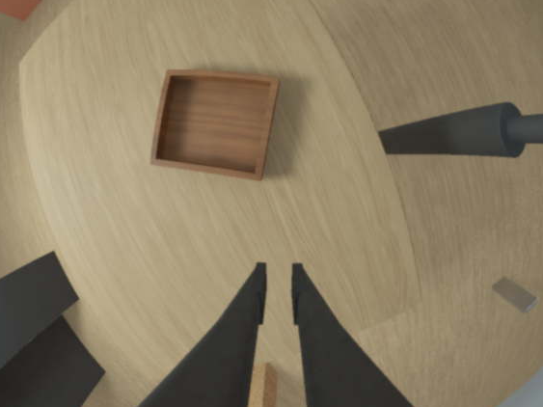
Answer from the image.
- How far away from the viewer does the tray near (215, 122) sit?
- ~10.3 inches.
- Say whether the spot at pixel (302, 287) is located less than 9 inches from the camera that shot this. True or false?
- True.
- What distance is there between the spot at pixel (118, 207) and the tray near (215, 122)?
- ~7.3 inches.
